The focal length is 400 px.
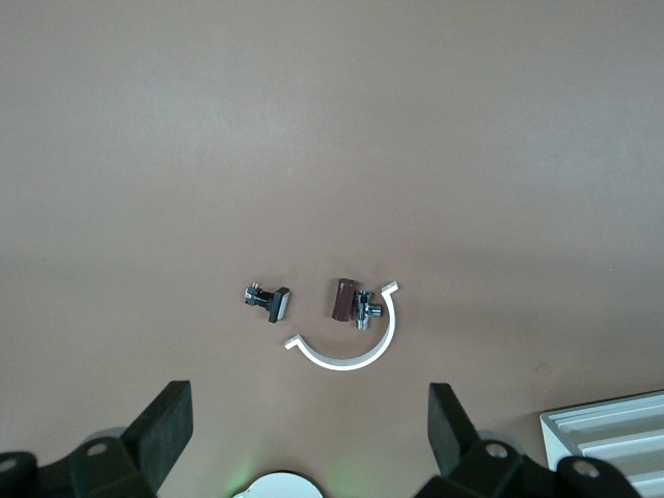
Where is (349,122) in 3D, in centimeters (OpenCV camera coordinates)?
(2.0, -18.8, 58.0)

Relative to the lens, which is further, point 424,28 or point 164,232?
point 164,232

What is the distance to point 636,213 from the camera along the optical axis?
0.59 metres

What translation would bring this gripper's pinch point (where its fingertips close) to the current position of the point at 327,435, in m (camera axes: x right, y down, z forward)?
(-0.003, 0.243, 0.508)

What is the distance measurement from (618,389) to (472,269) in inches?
12.34

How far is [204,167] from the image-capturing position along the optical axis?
23.63 inches

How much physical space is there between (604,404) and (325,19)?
72.2 cm

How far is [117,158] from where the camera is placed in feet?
1.98

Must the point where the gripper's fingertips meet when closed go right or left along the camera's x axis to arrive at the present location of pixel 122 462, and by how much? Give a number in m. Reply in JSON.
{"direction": "left", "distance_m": 0.042}

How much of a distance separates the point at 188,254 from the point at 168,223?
0.184 feet

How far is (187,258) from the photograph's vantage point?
627 millimetres

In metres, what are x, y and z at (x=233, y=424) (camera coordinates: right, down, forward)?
(-0.171, 0.290, 0.677)

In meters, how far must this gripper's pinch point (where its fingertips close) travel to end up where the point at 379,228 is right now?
0.46

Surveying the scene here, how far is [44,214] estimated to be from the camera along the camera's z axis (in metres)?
0.62

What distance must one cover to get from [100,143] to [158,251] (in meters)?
0.18

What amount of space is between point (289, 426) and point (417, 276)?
33.1cm

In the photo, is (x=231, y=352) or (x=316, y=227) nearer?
(x=316, y=227)

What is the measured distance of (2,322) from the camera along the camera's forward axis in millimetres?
660

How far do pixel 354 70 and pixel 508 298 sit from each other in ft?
1.35

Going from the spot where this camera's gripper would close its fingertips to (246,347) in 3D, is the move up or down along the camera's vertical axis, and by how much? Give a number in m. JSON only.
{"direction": "down", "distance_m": 0.089}

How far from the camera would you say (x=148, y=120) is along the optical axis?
0.59 meters

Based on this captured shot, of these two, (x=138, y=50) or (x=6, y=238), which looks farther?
(x=6, y=238)

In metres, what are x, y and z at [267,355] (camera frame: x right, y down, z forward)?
(-0.110, 0.165, 0.651)

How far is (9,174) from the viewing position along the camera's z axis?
614mm

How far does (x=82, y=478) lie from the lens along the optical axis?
93mm
